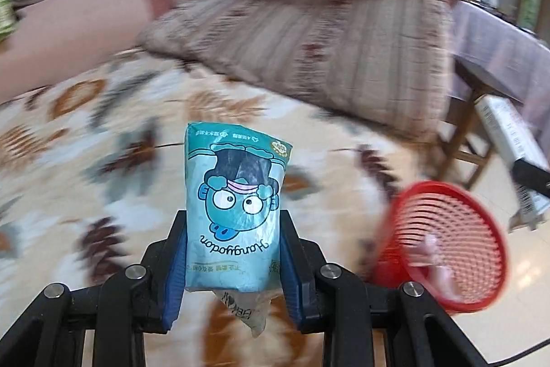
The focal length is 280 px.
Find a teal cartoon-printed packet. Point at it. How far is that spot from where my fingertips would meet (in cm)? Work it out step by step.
Where the fingertips would meet: at (233, 218), depth: about 13.1 cm
Teal cartoon-printed packet: at (233, 164), depth: about 11.4 cm
Ahead = object depth - fingertip depth = 11.4 - 13.1 = -1.7 cm
Right of the fingertips: about 0.0 cm
Down from the fingertips: about -2.7 cm
Distance = sqrt(ahead^2 + right^2 + down^2) = sqrt((-1.7)^2 + 0.0^2 + (-2.7)^2) = 3.2 cm
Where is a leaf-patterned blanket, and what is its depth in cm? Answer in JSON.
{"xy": [59, 185], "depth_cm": 31.7}
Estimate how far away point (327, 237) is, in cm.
28.6
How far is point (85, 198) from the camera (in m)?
0.306
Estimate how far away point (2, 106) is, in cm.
46.4
